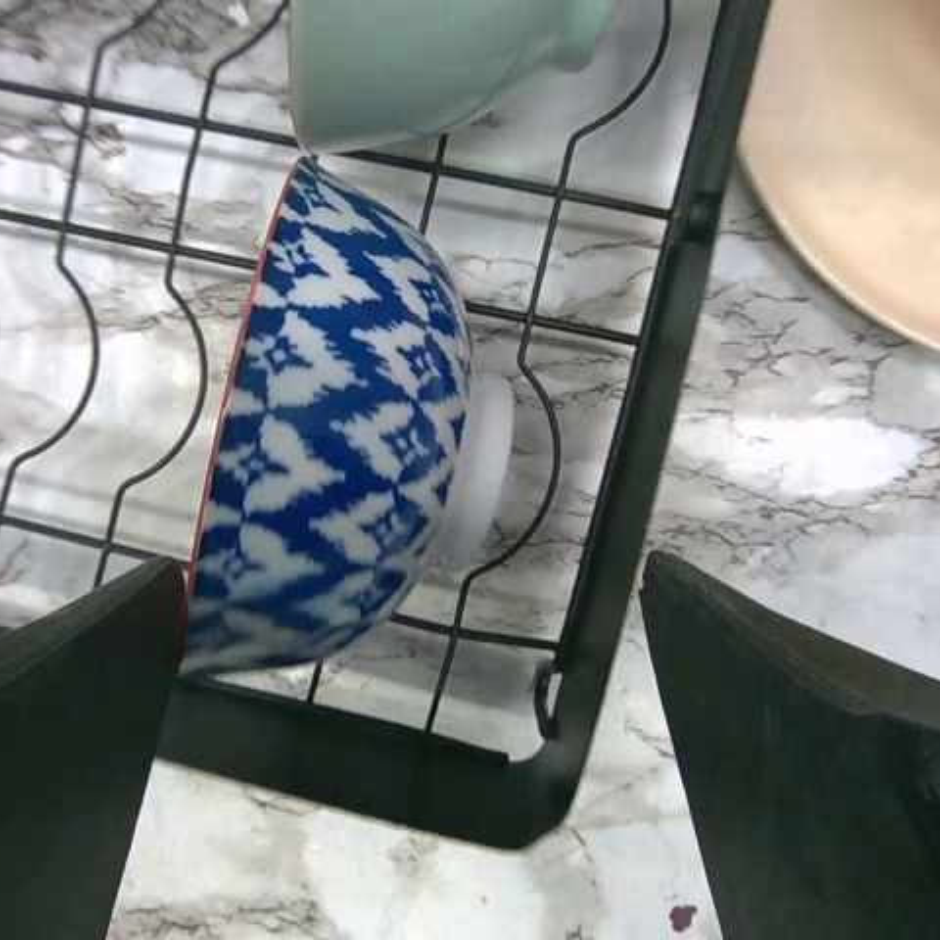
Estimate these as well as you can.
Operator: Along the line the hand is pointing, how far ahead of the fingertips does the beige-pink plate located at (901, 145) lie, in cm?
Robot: 13.6
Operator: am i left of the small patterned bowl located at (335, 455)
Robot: No.
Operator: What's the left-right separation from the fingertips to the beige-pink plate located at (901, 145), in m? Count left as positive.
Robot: -0.142
